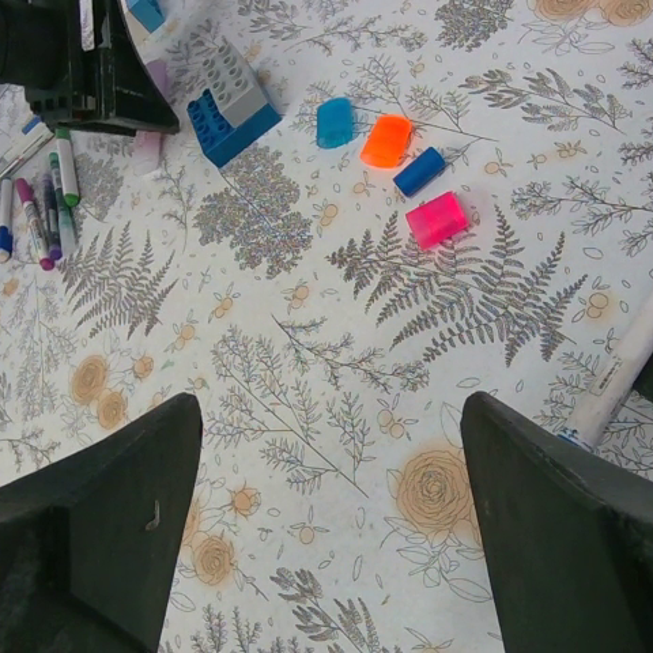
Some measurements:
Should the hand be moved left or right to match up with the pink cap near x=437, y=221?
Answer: right
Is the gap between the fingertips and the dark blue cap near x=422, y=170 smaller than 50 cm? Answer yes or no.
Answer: yes
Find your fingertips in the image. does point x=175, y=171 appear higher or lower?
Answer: higher
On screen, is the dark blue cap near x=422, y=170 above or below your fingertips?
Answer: above
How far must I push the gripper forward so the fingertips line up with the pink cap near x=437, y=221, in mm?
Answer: 182 mm
